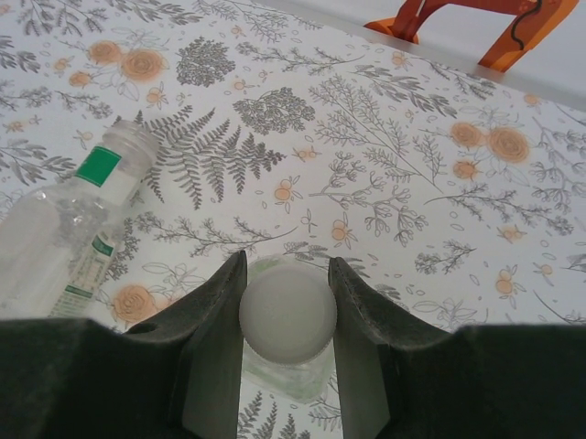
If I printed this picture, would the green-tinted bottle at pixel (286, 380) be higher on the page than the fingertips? no
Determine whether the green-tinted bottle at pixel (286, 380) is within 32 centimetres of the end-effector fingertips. yes
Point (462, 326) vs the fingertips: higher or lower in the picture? lower
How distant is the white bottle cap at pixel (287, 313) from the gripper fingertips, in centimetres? 3.4 centimetres
